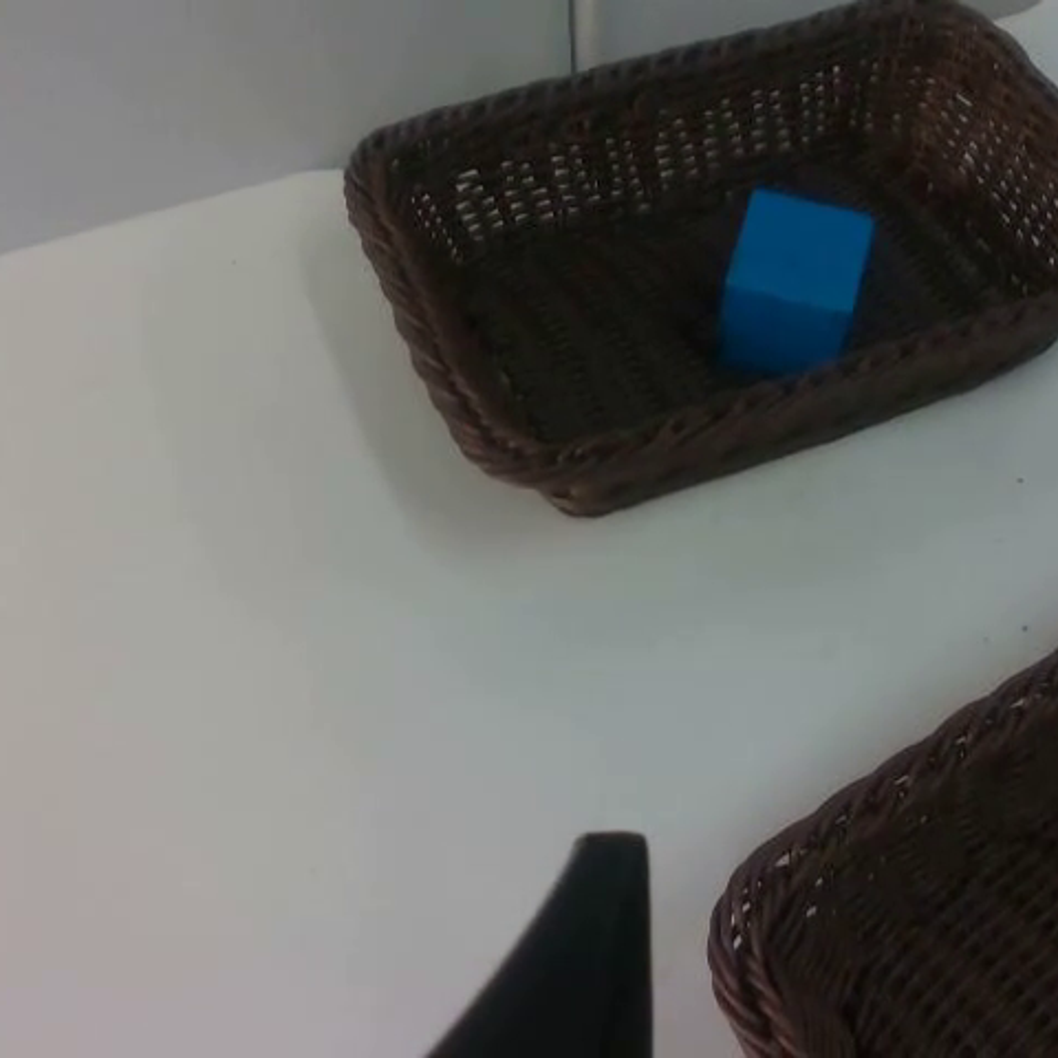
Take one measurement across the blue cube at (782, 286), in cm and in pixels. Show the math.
Real size ≈ 4.9 cm
Endpoints: (727, 273), (854, 304)
Size in pixels = √((854 − 727)² + (304 − 273)²) = 131 px
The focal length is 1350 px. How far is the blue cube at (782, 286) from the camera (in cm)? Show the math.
Distance from the camera = focal length × real size / size in pixels = 1350 × 4.9 / 131 = 50.5 cm
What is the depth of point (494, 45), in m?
0.62
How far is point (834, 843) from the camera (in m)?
0.39
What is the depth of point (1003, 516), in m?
0.54
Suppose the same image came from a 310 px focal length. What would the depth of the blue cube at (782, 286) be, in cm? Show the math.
Distance from the camera = focal length × real size / size in pixels = 310 × 4.9 / 131 = 11.6 cm
